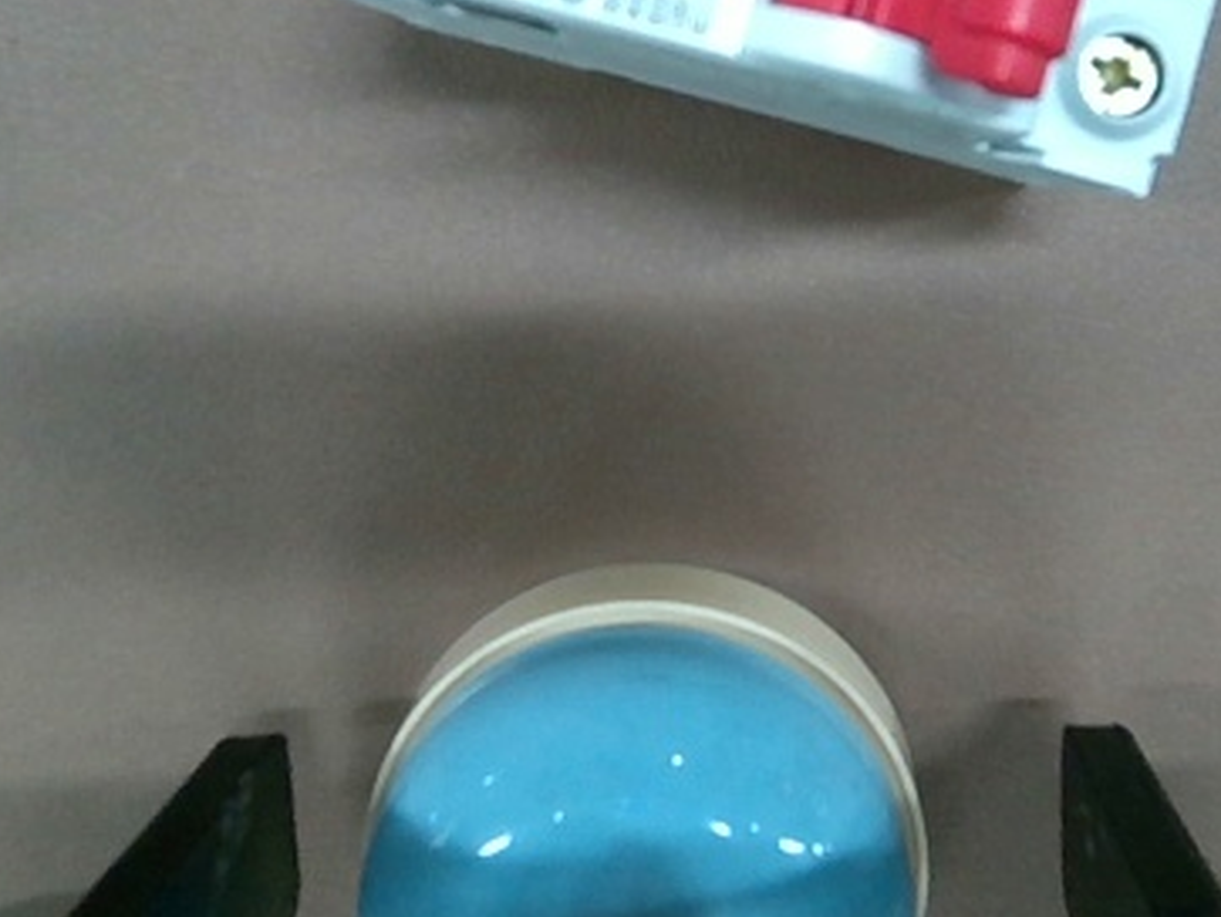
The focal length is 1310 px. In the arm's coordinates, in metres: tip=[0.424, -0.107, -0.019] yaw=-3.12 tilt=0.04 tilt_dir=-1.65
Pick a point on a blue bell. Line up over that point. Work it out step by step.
Blue bell: at (645, 834)
Going straight down, the gripper lands at: (677, 756)
Gap right in the picture ≈ -0.001 m
Gap up in the picture ≈ 0.010 m (measured in the arm's xy plane; from this camera angle, the point appears below the landing spot)
Picture right, in the arm's axes = (cos(yaw), sin(yaw)) = (cos(-3.12), sin(-3.12)) = (-1.000, -0.022)
Picture up, in the arm's axes = (-sin(yaw), cos(yaw)) = (0.022, -1.000)
Move = gap right × picture right + gap up × picture up = -0.001 × (-1.000, -0.022) + 0.010 × (0.022, -1.000) = (0.001, -0.010) m
New position = tip + move = (0.424, -0.107) + (0.001, -0.010) = (0.425, -0.117) m
Length of the move = √(0.001² + (-0.010)²) = 0.010 m
Lined up before moving (within 0.02 m)? 0.010 < 0.02, so yes
